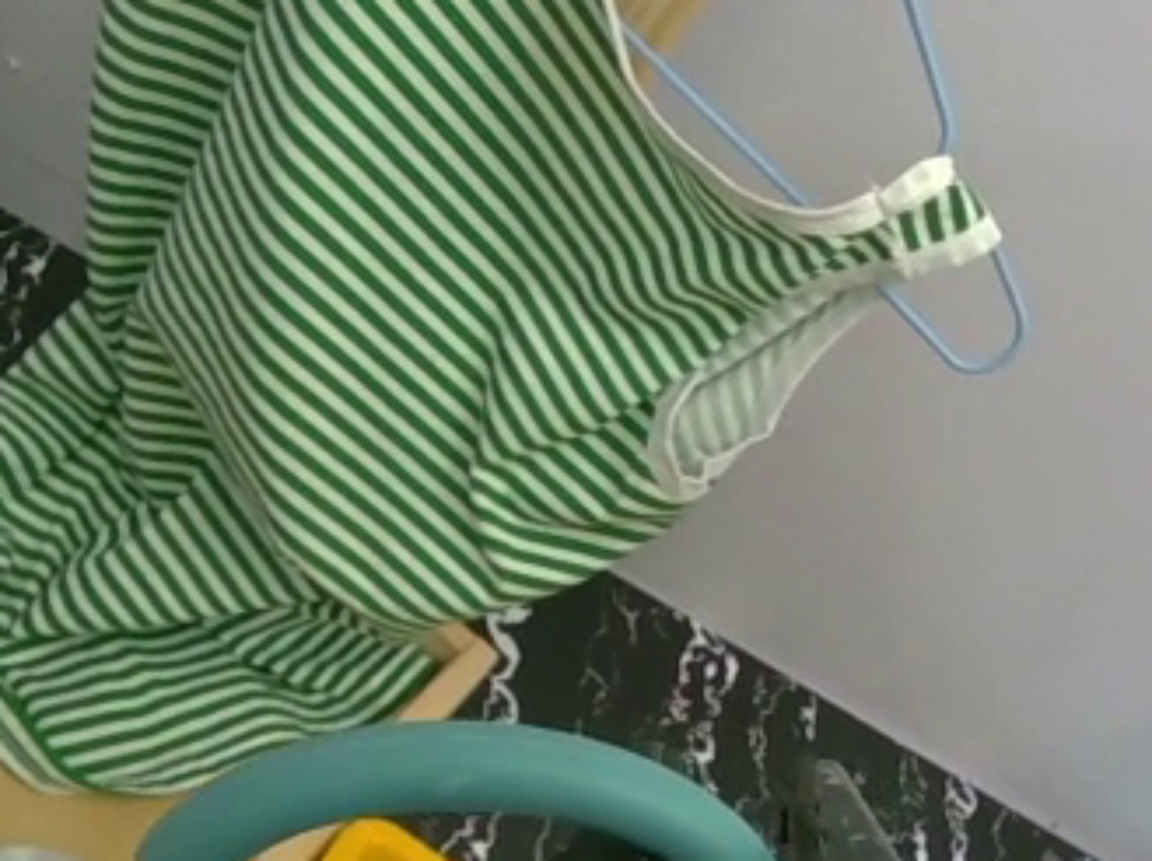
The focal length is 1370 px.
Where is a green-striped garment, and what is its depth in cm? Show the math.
Position in the image: (425, 327)
Edge pixels: (102, 42), (568, 583)
Size in pixels = sqrt((568 - 102)^2 + (583 - 42)^2) = 714 px
True size: about 26.6 cm
Depth = focal length * true size / size in pixels = 1370 * 26.6 / 714 = 51.0 cm
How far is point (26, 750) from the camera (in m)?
0.552
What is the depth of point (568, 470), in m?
0.540
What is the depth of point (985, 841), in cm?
94.9
